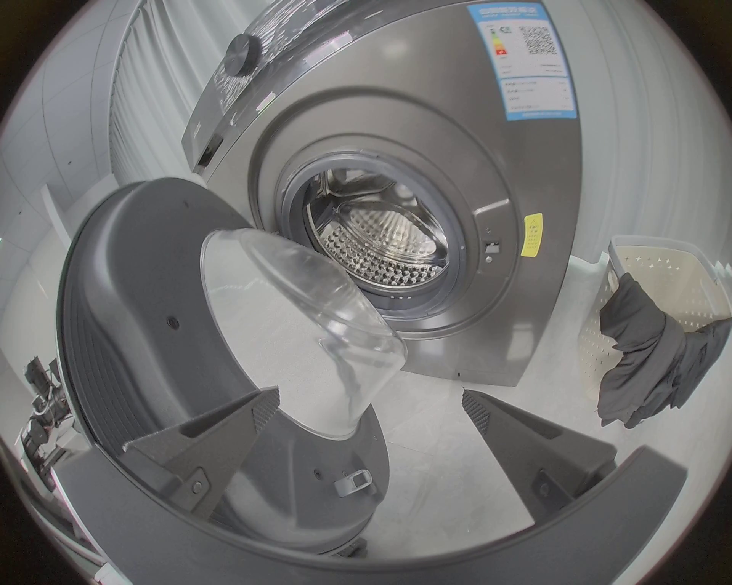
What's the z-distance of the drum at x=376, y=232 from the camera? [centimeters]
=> 60.7 cm
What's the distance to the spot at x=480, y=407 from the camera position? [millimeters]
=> 83 mm
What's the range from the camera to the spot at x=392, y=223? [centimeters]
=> 57.5 cm
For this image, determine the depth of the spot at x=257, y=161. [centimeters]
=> 24.7 cm
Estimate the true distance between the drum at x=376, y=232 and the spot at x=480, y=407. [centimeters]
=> 57.9 cm
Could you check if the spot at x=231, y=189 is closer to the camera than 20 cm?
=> nope
